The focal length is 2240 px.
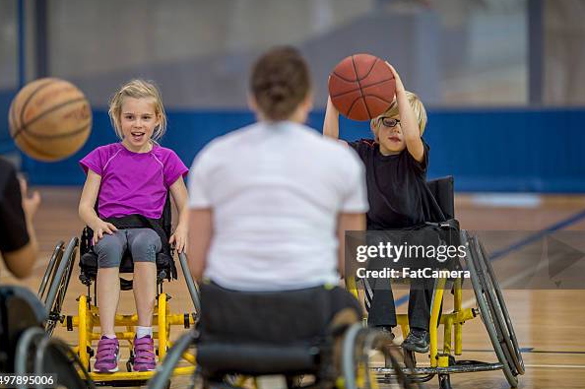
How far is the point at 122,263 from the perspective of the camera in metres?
8.27

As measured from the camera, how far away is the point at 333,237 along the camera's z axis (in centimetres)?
576

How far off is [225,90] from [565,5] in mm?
3929

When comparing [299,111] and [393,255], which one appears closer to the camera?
[299,111]

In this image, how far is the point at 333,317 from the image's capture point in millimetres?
5735

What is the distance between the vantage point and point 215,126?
2304 cm

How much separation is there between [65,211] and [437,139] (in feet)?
13.4

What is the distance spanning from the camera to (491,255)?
49.7 feet

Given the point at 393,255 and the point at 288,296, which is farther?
the point at 393,255

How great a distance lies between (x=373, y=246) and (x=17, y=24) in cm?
1642

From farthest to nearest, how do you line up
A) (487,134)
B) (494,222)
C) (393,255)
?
(487,134) → (494,222) → (393,255)

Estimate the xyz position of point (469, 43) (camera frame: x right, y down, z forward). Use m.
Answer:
(1.91, -1.63, 24.30)

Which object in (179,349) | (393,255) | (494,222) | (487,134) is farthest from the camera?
(487,134)

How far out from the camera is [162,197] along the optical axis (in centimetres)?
865

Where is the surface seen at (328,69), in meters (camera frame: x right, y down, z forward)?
(0.39, -1.37, 24.58)

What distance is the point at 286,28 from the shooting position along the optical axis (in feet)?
82.0

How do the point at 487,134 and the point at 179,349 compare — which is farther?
the point at 487,134

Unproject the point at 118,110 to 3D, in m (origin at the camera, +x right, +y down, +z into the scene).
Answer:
(-0.67, -0.32, 8.63)

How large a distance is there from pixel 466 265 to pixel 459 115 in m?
13.9

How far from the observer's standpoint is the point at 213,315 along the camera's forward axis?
221 inches

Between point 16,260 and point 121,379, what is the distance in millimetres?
2099

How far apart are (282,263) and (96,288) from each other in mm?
3031

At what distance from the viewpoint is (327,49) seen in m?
24.7
